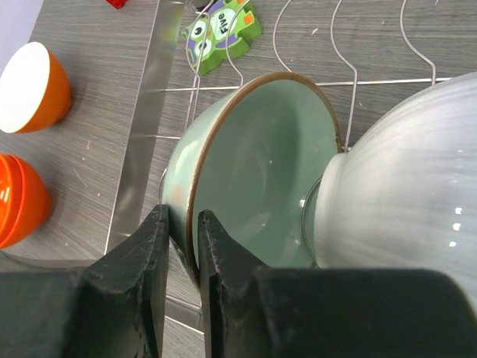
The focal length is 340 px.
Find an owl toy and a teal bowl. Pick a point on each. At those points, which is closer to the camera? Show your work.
Owl toy: at (245, 29), depth ≈ 28.7 cm
Teal bowl: at (256, 148), depth ≈ 17.7 cm
Depths: 17.7 < 28.7
Closer to the camera: teal bowl
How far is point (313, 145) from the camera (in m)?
0.18
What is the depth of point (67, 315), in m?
0.03
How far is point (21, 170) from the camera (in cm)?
36.8
